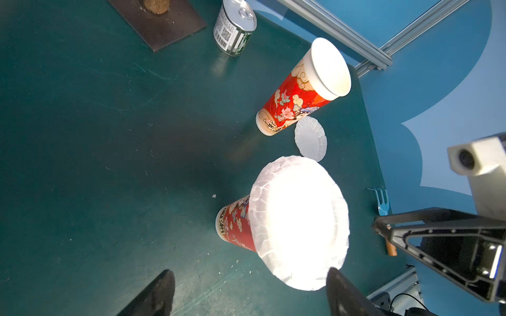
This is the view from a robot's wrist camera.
If the gripper swept sideways toward the white lid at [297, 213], which of its sides, left or right, would the gripper reach first, as seen from the camera?
left

Would shifting the gripper slightly leftward, as seen by the camera, bring it nearer to the white lid?
no

